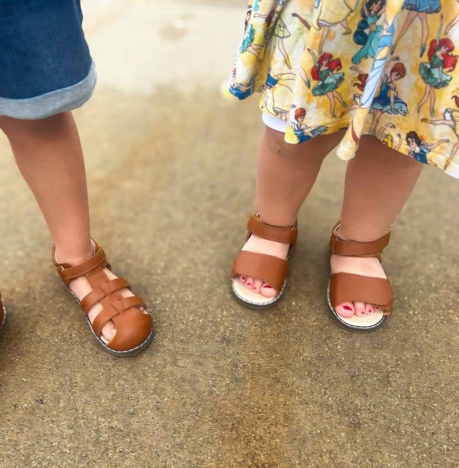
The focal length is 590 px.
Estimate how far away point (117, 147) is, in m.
0.848
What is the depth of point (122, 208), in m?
0.745
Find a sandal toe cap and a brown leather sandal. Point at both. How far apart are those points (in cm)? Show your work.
Sandal toe cap: at (130, 330), depth ~ 57.9 cm
Brown leather sandal: at (111, 304), depth ~ 59.4 cm
Gap in the image plane ~ 3.3 cm
Depth gap = 59.4 - 57.9 = 1.5 cm
Total distance = sqrt(gap in the image plane**2 + depth gap**2) = sqrt(3.3**2 + 1.5**2) = 3.6 cm
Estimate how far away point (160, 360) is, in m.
0.588
